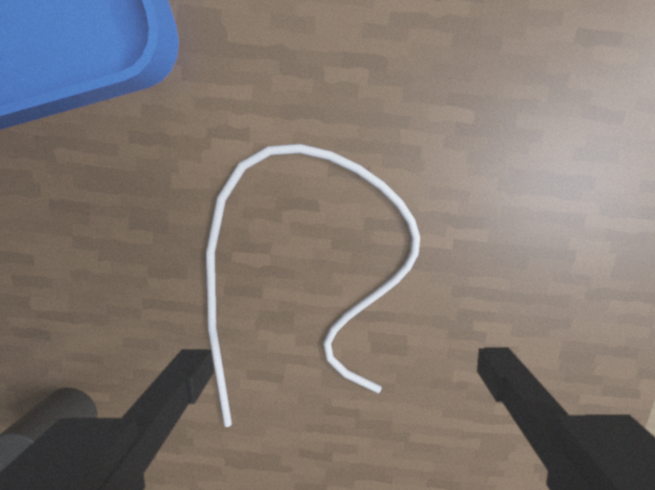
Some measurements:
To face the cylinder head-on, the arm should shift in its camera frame down.
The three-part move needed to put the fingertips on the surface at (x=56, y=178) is 20.6 centimeters left, 6.8 centimeters up and 12.9 centimeters forward.
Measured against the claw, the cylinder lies left.
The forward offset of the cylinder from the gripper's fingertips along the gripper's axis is 9.8 centimeters.
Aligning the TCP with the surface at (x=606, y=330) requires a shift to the right.
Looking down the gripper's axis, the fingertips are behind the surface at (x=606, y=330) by 11.9 centimeters.
